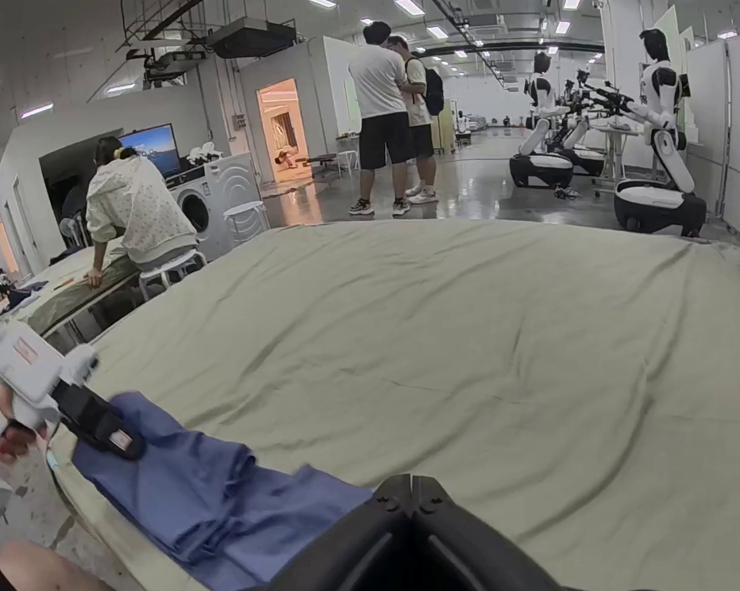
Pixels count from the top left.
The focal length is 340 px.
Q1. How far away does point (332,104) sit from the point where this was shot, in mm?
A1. About 6746 mm.

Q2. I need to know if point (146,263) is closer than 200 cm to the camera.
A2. yes

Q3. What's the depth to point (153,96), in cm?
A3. Depth: 567.5 cm.

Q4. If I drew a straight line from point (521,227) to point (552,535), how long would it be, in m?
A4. It comes to 0.891 m.

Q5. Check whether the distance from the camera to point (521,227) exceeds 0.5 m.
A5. yes

